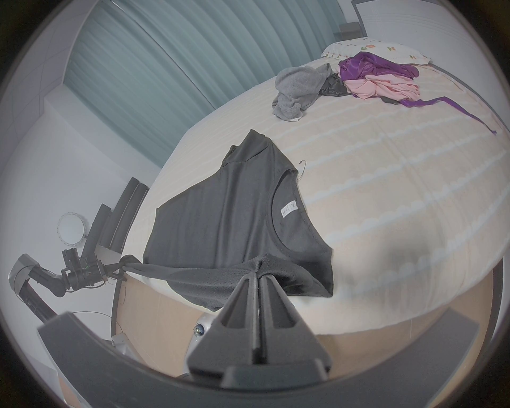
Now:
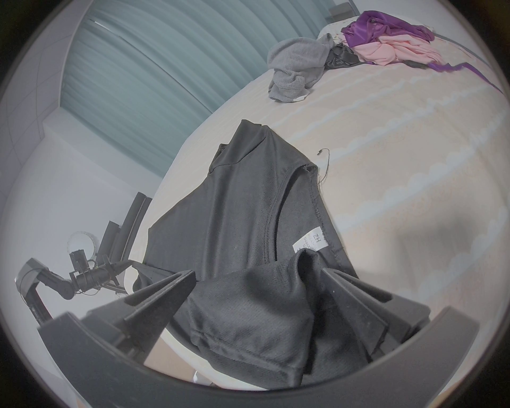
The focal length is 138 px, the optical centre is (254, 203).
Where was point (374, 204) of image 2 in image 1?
[324, 192]
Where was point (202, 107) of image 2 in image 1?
[206, 102]
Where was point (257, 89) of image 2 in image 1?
[262, 98]
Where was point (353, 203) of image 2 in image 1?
[313, 191]
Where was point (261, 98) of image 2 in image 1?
[265, 109]
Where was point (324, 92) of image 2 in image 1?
[313, 117]
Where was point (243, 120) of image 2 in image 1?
[251, 130]
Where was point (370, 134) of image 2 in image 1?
[332, 154]
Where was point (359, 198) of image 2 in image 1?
[317, 189]
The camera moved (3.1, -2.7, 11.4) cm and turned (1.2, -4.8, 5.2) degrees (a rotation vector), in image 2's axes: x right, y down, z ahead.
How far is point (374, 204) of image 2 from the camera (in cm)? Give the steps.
Same point in image 1: (324, 192)
Lens distortion: too large to triangulate
Depth by eye ≈ 9.6 cm
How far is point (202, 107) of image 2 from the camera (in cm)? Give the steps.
Same point in image 1: (206, 102)
Lens distortion: too large to triangulate
Depth by eye ≈ 129.9 cm
